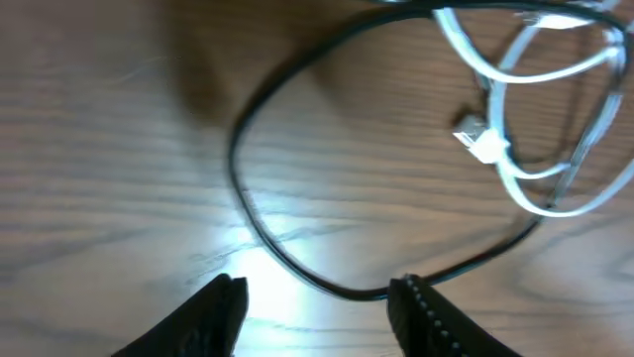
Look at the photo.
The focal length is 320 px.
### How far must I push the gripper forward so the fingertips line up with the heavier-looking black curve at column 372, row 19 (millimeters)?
82

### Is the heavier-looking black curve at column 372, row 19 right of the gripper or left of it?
right

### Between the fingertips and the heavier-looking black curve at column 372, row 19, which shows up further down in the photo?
the fingertips

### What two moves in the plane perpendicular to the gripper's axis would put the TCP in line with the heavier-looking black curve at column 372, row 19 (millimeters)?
24 to the right, 73 up

